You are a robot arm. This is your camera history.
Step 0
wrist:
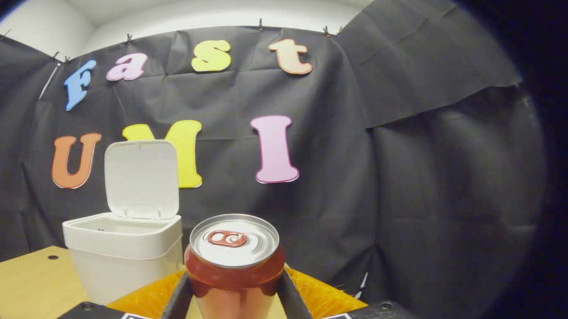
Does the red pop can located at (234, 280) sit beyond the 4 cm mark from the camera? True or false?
true
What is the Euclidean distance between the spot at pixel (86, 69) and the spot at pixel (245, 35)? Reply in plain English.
I get 97.1 cm.
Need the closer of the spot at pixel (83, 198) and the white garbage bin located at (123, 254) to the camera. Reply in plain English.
The white garbage bin located at (123, 254) sits closer.
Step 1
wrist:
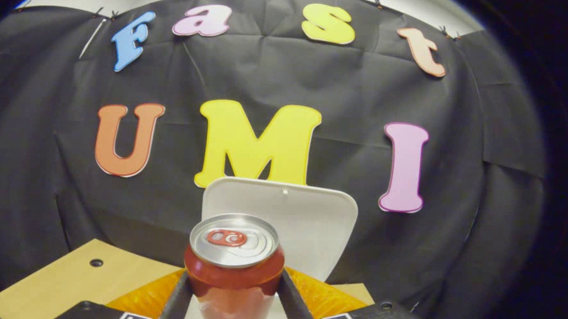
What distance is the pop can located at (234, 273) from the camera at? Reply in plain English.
Roughly 8.8 cm from the viewpoint.
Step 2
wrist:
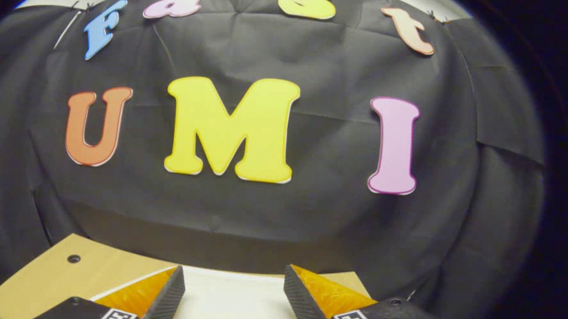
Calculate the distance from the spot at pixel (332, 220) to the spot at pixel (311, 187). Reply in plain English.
Close to 13.1 cm.
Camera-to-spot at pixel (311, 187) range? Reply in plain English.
54.8 cm or so.
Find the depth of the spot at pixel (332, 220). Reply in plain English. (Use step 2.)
Around 55.8 cm.
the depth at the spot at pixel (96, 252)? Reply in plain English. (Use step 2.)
The depth is 41.6 cm.
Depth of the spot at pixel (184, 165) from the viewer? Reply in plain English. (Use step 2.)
51.4 cm or so.
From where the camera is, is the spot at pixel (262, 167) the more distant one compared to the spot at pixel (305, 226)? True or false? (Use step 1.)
true
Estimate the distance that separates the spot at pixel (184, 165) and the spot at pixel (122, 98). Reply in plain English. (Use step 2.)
It comes to 34.1 cm.
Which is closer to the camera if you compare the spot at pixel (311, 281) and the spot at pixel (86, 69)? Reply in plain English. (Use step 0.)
The spot at pixel (311, 281), by the look of it.
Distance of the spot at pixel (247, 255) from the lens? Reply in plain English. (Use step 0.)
Looks like 9.8 cm.
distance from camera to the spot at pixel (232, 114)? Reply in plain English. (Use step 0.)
82.3 cm.
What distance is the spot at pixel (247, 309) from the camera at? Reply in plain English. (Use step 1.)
Looks like 9.3 cm.
